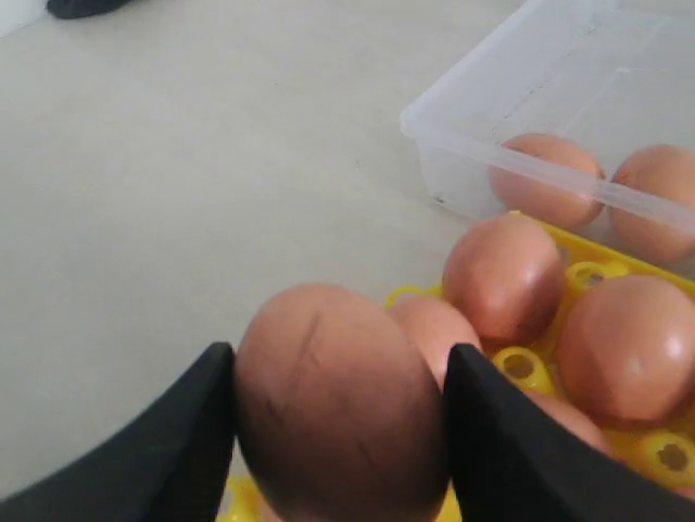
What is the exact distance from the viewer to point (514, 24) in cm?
31.8

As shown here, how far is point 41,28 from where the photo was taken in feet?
2.218

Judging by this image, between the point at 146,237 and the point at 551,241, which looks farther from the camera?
the point at 146,237

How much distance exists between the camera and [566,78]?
359 millimetres

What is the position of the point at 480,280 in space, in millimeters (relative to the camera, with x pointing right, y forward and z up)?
(47, 188, -14)

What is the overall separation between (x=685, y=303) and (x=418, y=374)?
0.098m

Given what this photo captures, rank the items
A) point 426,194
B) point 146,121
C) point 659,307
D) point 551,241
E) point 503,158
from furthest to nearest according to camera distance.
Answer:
point 146,121 → point 426,194 → point 503,158 → point 551,241 → point 659,307

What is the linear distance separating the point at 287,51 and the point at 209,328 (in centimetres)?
29.8

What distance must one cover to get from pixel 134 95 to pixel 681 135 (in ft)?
1.418

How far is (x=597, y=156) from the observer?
0.993ft

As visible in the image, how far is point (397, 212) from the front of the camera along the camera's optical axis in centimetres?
31.1

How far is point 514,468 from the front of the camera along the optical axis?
7.9 cm

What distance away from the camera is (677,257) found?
21.1 cm

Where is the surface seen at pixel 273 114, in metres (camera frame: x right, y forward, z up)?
(-0.057, 0.417, 0.097)

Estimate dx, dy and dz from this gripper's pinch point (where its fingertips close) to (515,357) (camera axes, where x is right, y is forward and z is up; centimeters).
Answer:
(5.7, 5.8, -0.7)

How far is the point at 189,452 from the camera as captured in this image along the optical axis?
82 mm

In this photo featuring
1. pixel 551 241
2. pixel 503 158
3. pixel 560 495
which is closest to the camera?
pixel 560 495

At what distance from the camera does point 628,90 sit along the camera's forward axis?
0.337 m

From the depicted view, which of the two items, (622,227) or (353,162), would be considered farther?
(353,162)

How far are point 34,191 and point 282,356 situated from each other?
39.2 cm

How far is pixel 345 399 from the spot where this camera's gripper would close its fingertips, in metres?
0.025

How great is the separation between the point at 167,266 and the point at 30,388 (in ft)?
0.307

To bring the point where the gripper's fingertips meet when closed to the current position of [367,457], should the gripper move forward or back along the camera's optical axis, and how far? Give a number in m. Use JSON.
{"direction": "back", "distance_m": 0.028}

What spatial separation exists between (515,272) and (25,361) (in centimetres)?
26.6

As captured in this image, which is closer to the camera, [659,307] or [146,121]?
[659,307]

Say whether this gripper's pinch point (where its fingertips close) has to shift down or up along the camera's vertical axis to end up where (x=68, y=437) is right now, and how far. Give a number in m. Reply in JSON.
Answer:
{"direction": "down", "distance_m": 0.062}

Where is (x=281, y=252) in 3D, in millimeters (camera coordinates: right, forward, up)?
(-37, 310, -7)
